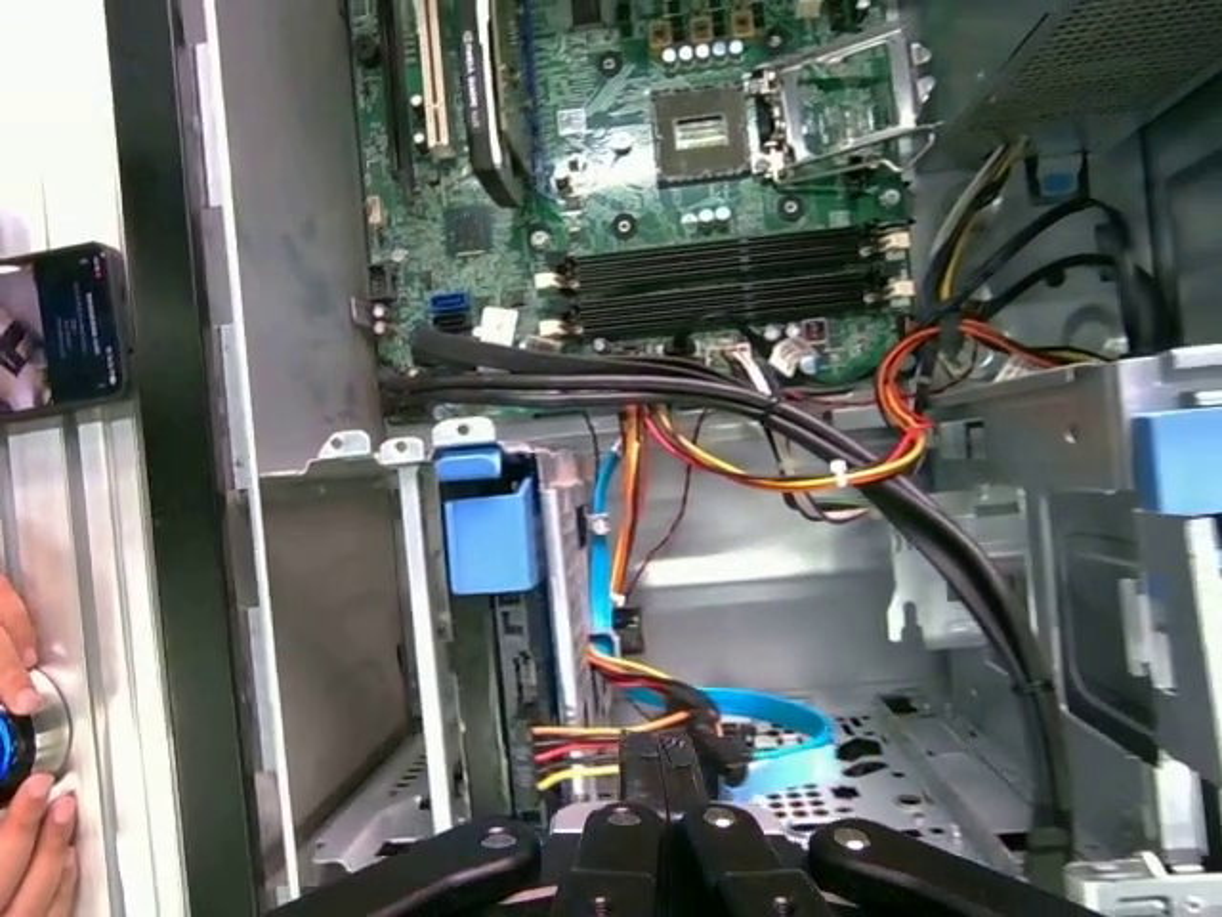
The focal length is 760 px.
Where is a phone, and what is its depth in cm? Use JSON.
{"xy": [65, 354], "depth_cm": 37.1}
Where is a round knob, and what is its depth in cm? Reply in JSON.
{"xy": [35, 744], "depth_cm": 37.1}
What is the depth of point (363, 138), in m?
0.35
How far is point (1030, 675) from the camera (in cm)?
21.5
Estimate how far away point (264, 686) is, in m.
0.20
